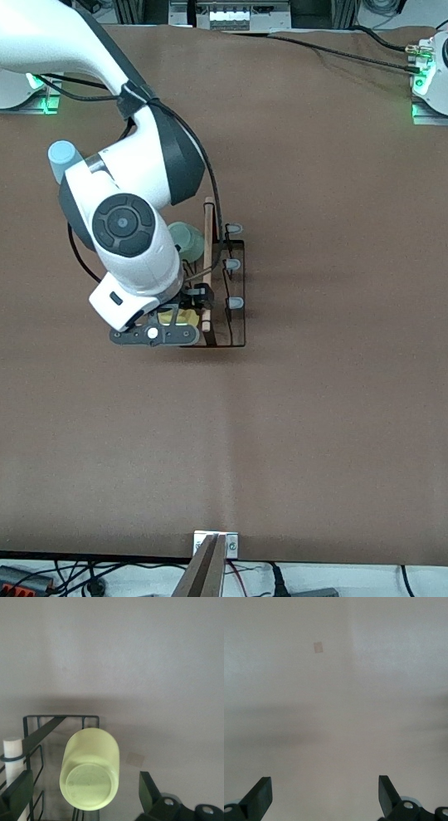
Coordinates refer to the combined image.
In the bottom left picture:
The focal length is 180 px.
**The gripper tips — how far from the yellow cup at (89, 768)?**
0.7 cm

